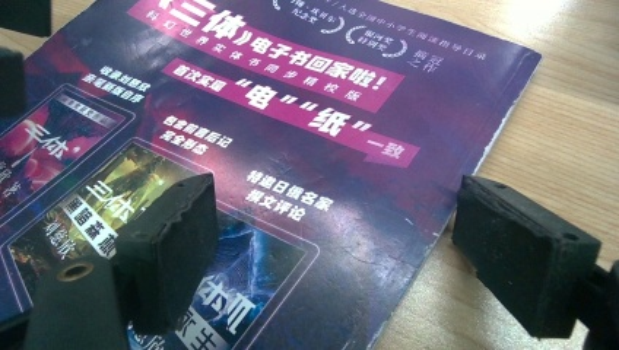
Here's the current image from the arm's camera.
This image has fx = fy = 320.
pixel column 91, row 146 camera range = 12.4 centimetres
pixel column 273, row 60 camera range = 14.0 centimetres
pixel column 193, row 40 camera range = 14.7 centimetres
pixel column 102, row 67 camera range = 14.2 centimetres
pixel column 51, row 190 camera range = 11.6 centimetres
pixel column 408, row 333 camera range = 8.9 centimetres
